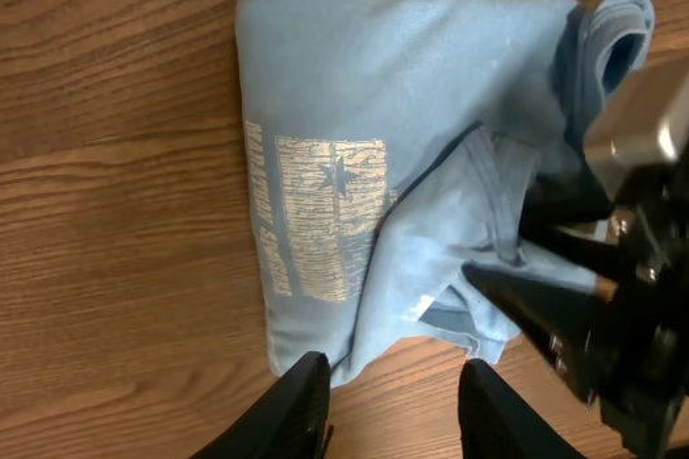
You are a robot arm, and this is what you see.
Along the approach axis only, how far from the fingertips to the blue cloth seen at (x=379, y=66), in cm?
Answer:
12.4
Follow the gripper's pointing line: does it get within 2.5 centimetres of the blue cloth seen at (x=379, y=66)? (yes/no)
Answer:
No.
